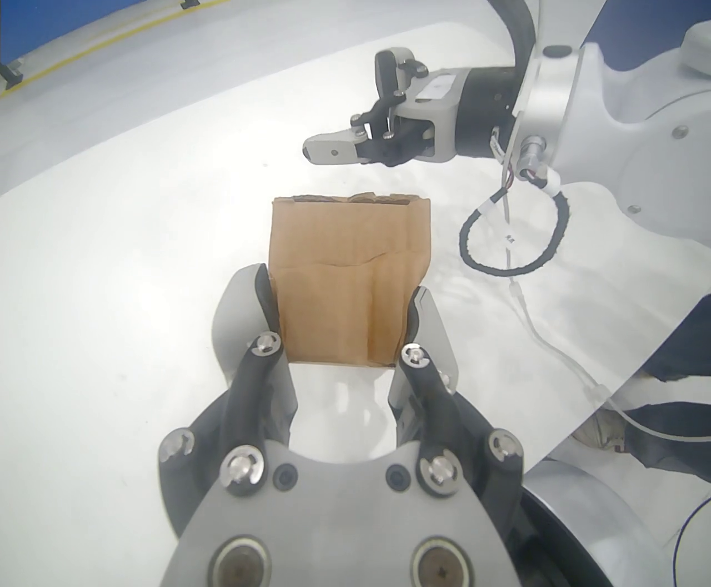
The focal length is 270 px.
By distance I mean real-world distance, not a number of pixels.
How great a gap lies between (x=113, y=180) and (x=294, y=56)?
73.75 inches

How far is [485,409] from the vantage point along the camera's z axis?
224 mm

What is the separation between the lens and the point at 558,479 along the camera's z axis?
462 millimetres

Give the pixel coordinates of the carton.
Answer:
[348, 283]

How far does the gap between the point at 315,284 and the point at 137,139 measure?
1.443 feet

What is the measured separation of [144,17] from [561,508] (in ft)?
12.20

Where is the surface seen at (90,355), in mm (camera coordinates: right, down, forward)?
(-252, 61, 249)

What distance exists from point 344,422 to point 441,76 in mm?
279

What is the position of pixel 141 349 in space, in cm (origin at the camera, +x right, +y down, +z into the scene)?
(-19.8, 5.4, 25.0)

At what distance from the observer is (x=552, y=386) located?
23.0cm

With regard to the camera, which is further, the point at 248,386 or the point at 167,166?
the point at 167,166

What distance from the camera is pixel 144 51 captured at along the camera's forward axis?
1.76 metres

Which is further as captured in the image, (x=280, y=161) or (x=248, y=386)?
(x=280, y=161)

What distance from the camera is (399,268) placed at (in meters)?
0.12

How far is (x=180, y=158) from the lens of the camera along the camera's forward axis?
348mm

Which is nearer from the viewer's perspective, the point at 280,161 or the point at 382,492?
the point at 382,492

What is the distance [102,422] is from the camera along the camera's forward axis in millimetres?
225

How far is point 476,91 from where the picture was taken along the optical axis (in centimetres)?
16.1
